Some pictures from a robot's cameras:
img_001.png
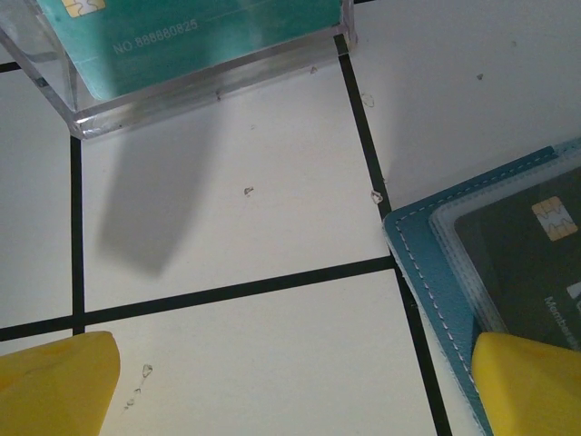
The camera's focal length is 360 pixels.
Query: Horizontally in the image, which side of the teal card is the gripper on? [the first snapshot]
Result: right
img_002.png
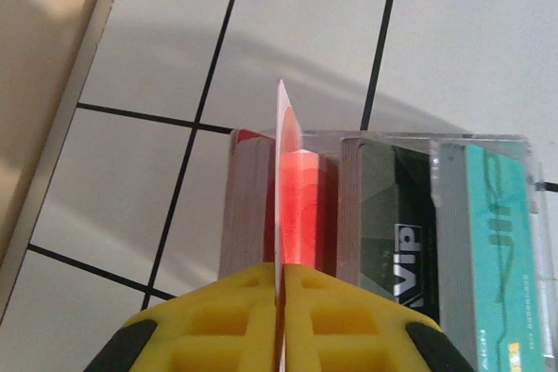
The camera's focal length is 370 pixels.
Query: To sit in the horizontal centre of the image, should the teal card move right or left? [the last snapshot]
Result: left
